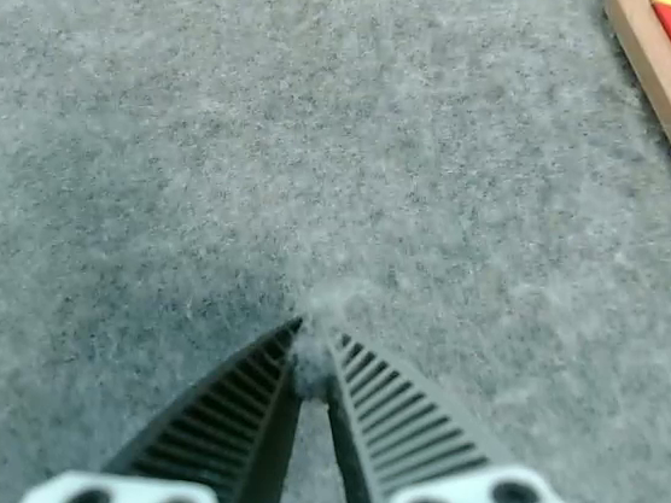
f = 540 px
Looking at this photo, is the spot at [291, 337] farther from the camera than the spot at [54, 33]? No.
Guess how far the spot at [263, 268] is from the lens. 7.0 inches.
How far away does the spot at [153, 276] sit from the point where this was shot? 7.2 inches.
